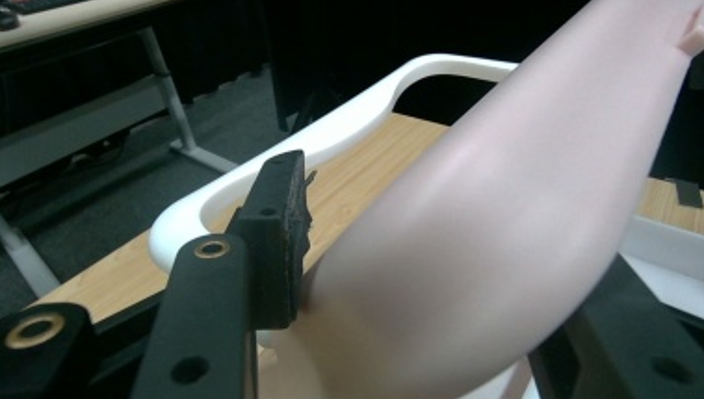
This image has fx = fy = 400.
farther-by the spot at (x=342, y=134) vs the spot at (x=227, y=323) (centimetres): 12.1
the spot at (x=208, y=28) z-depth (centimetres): 215.6
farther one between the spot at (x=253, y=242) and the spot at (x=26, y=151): spot at (x=26, y=151)
